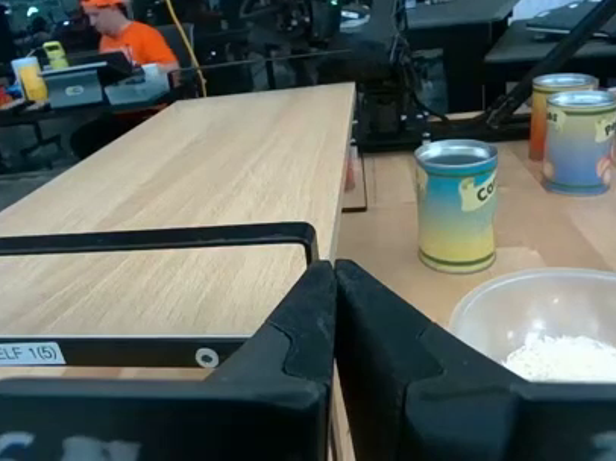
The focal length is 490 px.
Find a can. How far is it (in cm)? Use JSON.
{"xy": [455, 163], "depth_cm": 40.0}
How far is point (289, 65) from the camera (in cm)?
59.0
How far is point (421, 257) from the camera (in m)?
0.450
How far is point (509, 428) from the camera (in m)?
0.037
